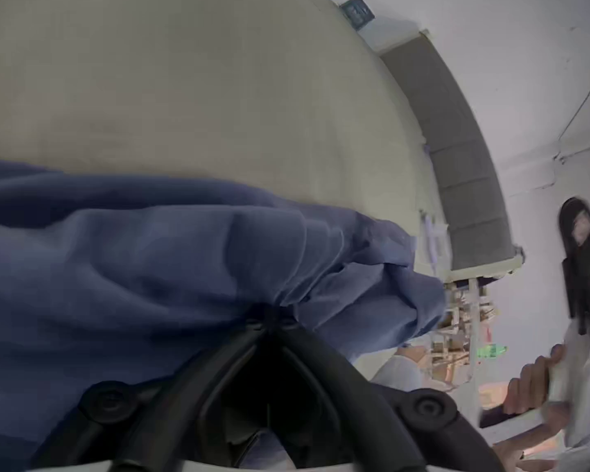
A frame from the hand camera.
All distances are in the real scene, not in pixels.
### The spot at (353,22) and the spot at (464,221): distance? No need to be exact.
That's roughly 1.03 metres.

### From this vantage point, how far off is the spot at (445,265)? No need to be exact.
Roughly 0.75 metres from the viewpoint.

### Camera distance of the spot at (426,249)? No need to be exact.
That's 0.58 metres.

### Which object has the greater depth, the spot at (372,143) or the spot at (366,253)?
The spot at (372,143) is the farther one.

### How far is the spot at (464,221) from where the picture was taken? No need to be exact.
Estimated at 0.76 metres.

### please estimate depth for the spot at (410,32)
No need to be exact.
That's 0.81 metres.

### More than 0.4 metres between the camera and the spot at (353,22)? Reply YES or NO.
YES

